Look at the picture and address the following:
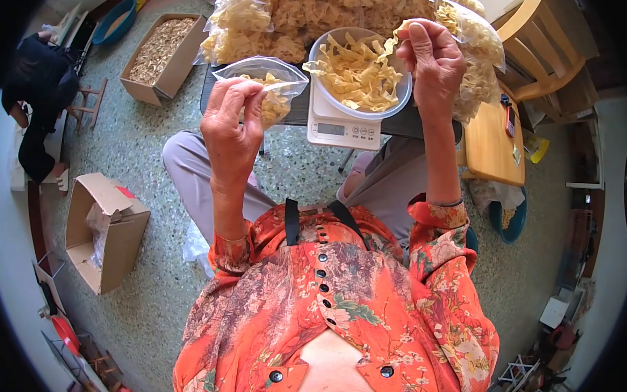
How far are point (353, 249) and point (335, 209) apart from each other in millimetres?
223

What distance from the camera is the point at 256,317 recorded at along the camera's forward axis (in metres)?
0.236

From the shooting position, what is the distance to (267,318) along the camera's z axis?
0.232 metres

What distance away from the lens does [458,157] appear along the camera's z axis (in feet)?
1.858

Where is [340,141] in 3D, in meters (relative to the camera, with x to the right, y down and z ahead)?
(0.046, -0.095, 0.365)

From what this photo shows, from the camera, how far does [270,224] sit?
46.6cm

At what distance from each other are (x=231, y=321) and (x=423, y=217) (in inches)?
12.66

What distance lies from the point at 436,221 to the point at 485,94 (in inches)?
10.28

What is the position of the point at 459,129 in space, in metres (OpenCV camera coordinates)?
(0.372, -0.168, 0.437)

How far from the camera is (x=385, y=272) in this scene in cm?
31.2

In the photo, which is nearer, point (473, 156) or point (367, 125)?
point (367, 125)

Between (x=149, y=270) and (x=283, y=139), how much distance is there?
100.2cm

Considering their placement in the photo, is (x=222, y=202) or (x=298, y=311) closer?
(x=298, y=311)

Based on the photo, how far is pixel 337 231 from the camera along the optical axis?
0.409 metres

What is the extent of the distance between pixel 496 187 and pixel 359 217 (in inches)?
36.03

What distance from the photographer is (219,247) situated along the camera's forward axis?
30.2cm

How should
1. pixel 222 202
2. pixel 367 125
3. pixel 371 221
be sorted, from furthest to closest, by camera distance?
1. pixel 371 221
2. pixel 367 125
3. pixel 222 202

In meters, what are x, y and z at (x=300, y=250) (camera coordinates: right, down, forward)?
(-0.021, 0.082, 0.320)

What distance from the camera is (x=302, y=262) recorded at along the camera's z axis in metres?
0.308

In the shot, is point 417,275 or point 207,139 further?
point 417,275

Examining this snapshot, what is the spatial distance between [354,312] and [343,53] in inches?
15.15

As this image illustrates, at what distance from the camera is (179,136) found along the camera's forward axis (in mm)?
411

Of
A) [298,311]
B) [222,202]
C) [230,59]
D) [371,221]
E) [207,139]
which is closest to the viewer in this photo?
[207,139]
